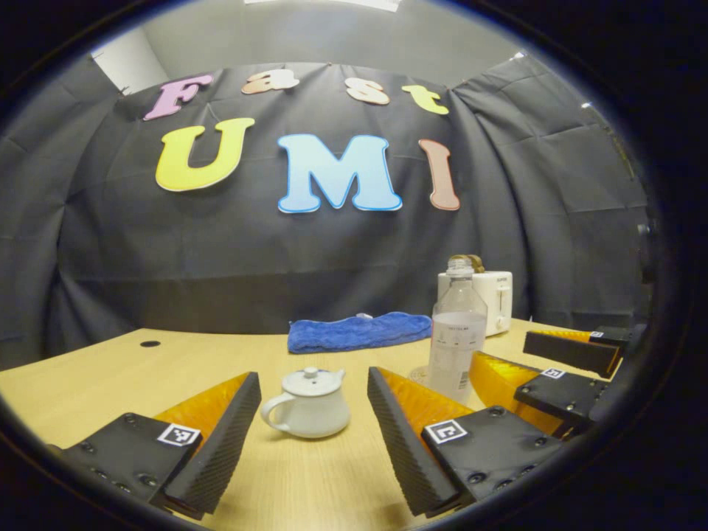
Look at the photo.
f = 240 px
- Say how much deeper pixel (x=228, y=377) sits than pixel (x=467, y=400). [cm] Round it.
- That's about 11 centimetres.
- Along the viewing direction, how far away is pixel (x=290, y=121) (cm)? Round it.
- Roughly 70 centimetres.
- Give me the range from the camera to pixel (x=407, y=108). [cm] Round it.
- It's about 84 centimetres away.
